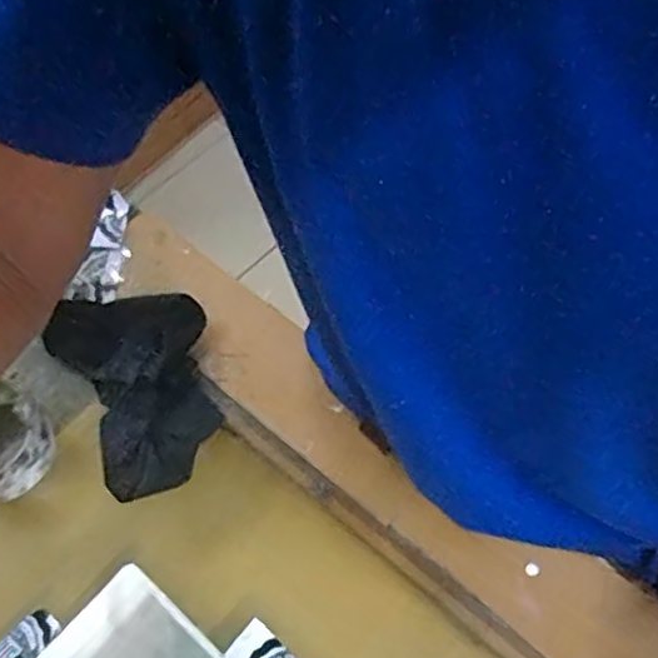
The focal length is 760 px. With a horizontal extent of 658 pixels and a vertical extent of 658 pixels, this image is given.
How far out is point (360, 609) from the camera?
1.663ft

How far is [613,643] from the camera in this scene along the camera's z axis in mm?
482

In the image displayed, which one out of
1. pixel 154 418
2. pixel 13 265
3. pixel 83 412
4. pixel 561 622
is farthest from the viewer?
pixel 83 412

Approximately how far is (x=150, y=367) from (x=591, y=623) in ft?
1.147

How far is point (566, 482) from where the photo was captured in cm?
35.2

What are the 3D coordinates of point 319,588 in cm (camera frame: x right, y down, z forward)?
(-0.6, 17.8, 51.7)

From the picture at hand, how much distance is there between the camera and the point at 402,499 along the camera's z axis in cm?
53.0

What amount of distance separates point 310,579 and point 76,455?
210 millimetres

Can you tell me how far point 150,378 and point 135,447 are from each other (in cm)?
5.0

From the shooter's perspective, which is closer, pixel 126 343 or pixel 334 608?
pixel 334 608

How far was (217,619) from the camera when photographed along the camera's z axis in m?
0.537

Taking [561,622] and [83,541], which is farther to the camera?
[83,541]

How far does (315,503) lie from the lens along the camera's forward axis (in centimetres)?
53.8

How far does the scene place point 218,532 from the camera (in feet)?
1.840

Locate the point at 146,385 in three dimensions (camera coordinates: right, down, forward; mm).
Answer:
(-130, 41, 548)

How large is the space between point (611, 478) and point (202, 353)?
347 millimetres

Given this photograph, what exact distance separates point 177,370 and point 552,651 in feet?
1.052

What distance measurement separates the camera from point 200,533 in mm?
565

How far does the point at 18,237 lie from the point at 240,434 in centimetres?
28.1

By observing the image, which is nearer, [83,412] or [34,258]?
[34,258]

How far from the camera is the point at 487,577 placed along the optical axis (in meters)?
0.506

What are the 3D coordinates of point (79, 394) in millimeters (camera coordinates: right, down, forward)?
(-193, 51, 593)

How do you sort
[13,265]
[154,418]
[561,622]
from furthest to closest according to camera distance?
[154,418] > [561,622] > [13,265]
